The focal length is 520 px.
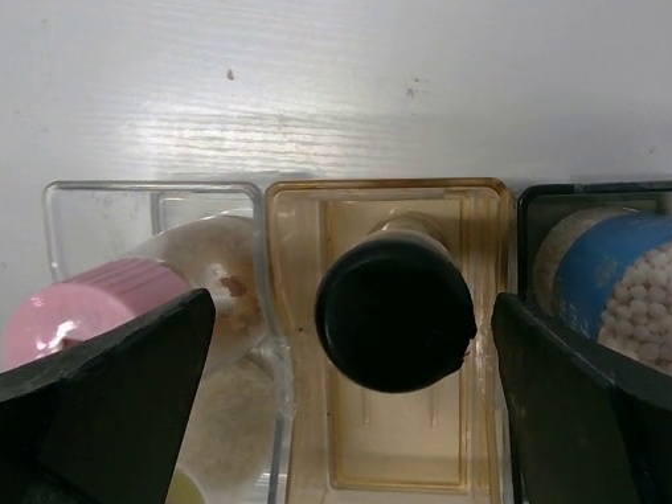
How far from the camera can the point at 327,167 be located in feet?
0.754

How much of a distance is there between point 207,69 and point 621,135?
0.180 meters

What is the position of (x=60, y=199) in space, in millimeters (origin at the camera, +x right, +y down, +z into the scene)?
(-131, -25, 253)

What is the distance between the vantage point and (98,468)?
9.1cm

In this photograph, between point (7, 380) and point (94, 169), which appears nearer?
point (7, 380)

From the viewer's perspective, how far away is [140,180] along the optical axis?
245 mm

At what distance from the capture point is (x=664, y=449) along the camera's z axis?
0.198 feet

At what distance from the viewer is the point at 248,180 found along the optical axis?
0.777ft

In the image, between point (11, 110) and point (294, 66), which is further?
point (11, 110)

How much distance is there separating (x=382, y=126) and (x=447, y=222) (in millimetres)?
50

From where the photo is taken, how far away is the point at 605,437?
76 mm

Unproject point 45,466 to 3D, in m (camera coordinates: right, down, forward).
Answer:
(-0.041, 0.030, 0.077)

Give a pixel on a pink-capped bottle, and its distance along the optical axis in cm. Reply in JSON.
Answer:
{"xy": [101, 310], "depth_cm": 13.9}

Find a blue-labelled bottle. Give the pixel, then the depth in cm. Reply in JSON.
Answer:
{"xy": [623, 270], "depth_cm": 13.3}

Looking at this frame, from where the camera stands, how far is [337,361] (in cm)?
13.4

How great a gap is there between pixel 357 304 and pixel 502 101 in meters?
0.129

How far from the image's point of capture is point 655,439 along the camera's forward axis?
6.2 cm

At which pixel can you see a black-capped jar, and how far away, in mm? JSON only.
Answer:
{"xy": [394, 314], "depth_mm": 129}

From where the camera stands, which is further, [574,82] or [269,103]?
[269,103]

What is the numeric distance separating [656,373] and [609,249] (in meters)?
0.070
